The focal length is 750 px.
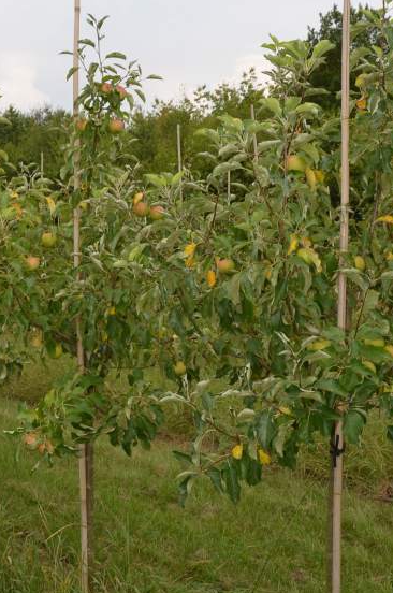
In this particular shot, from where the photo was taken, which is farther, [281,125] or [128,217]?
[128,217]

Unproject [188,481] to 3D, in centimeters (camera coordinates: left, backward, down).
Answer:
(3, -243, 58)

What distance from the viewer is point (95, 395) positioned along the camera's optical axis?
3288 mm

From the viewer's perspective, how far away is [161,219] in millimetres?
2695

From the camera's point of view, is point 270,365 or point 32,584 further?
point 32,584

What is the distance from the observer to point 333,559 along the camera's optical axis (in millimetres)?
2556

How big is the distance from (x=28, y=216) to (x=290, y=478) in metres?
3.60

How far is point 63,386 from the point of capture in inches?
127

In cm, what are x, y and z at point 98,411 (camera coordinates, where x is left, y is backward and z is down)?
(47, -366, 55)

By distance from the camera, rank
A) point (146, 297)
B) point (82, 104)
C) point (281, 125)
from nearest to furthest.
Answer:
point (281, 125) < point (146, 297) < point (82, 104)

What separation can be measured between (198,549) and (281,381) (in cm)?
289

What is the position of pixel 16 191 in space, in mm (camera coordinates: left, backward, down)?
(862, -3554, -504)

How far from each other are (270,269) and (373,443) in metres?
4.30

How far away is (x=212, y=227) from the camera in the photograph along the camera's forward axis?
251 centimetres

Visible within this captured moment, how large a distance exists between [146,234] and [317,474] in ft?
13.3

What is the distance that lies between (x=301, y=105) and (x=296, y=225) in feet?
1.19

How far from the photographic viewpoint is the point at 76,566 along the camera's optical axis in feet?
13.1

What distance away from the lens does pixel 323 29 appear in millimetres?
19732

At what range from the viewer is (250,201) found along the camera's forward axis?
2.37 meters

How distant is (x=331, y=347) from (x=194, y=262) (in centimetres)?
56

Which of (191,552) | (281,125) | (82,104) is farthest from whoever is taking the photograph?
(191,552)

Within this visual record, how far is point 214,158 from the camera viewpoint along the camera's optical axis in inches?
101

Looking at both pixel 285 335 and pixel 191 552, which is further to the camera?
pixel 191 552
